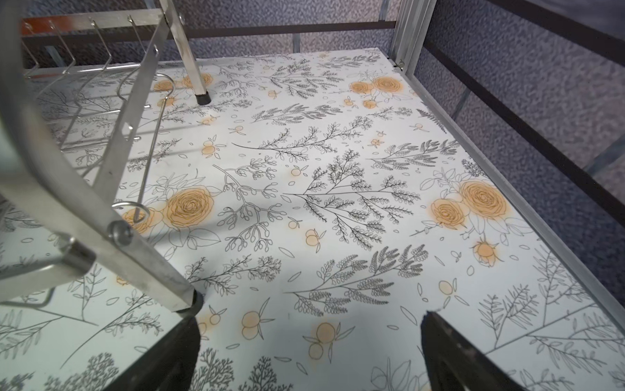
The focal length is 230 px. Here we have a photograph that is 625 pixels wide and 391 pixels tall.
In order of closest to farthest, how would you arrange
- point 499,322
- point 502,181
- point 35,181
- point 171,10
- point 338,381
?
1. point 35,181
2. point 338,381
3. point 499,322
4. point 171,10
5. point 502,181

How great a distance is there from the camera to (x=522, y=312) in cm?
15.8

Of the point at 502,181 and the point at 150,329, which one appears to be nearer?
the point at 150,329

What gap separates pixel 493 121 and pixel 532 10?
0.370ft

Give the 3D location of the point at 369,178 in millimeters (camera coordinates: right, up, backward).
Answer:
(54, 15, -223)

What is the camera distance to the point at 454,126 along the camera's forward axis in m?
0.35

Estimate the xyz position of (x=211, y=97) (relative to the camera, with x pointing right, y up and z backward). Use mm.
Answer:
(-127, 115, -290)

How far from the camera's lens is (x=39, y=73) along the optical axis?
1.003 feet

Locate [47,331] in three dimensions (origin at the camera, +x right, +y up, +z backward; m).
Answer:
(-0.159, -0.076, -0.137)

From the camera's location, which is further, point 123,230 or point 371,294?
point 371,294

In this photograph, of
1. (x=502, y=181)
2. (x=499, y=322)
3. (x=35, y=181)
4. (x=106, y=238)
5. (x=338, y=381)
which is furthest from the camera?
(x=502, y=181)

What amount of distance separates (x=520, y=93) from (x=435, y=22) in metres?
0.20

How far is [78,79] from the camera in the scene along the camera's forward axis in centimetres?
30.0

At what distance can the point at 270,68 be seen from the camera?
1.121ft

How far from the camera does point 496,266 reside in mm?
176

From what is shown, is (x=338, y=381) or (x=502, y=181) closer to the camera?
(x=338, y=381)

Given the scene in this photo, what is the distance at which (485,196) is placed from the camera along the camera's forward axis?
0.22 m

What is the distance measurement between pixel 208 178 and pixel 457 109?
37.2 centimetres

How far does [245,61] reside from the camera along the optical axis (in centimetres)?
35.4

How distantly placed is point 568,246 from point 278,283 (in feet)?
0.98

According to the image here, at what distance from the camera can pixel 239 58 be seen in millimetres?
359

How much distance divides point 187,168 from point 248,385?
174 mm

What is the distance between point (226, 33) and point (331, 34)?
181mm
